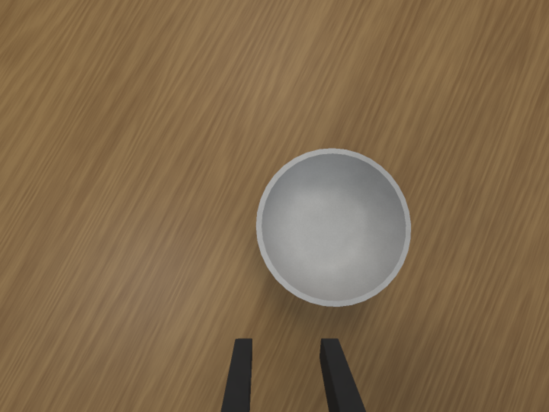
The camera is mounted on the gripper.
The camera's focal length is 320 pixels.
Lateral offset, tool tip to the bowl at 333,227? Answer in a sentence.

The lateral offset of the bowl at 333,227 from the gripper fingertips is 3.4 cm right.

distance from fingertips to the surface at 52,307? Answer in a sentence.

The straight-line distance between the gripper tips and the surface at 52,307 is 14.2 cm.

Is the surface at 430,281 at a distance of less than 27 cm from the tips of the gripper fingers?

Yes.

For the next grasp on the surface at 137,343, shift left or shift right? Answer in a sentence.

Aligning the TCP with the surface at 137,343 requires a shift to the left.

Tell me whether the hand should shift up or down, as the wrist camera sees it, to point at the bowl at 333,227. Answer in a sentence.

In image space, the end effector points at the bowl at 333,227 after moving up.

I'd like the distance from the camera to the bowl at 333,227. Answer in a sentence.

From the lens, the bowl at 333,227 is about 20.2 cm away.

